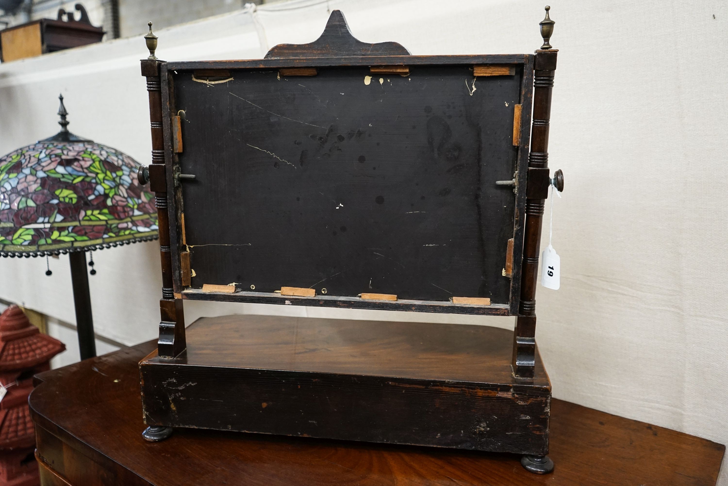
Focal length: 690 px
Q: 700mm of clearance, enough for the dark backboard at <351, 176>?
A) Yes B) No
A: A)
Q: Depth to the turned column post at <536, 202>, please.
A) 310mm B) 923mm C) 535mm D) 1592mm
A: B)
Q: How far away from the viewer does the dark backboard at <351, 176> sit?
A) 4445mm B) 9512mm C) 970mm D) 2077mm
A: C)
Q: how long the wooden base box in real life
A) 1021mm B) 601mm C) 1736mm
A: B)
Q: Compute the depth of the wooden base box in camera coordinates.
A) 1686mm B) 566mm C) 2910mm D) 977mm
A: D)
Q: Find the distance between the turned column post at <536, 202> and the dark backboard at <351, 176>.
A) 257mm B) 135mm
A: A)
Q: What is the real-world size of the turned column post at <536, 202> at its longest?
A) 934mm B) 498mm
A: B)
